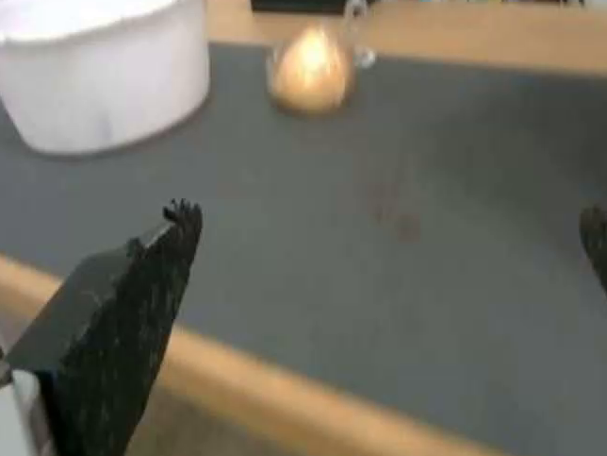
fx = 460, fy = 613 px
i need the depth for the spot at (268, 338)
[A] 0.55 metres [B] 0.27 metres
B
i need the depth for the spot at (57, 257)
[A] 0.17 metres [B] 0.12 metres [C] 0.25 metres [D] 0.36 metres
D
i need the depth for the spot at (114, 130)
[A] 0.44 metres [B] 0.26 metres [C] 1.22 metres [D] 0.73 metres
A
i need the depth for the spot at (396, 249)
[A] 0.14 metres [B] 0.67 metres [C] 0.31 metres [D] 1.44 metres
C
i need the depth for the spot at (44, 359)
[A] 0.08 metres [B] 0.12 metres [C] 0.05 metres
A
